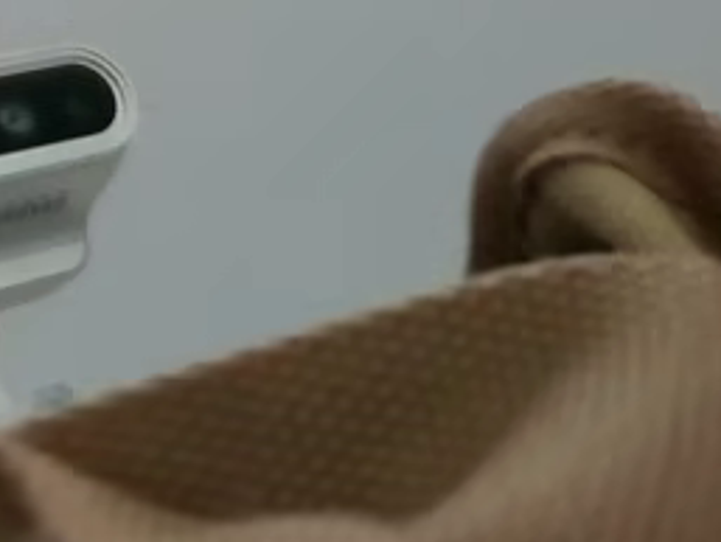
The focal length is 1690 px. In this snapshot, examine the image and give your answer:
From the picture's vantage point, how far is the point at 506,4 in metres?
0.801

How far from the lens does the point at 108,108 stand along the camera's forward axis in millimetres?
360

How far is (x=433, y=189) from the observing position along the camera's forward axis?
0.803 m

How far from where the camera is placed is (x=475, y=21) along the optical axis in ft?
2.619

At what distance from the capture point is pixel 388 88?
793 millimetres

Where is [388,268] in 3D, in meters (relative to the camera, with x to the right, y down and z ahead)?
(0.013, -0.001, 0.803)

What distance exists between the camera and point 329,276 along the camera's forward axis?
31.38 inches

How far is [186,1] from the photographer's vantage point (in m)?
0.769

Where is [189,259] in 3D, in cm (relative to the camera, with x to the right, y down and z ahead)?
(-7.8, -0.5, 78.2)

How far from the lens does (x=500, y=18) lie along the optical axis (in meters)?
0.801

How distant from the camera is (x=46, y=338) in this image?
772mm

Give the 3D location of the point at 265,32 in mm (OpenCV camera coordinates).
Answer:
(-43, -108, 778)
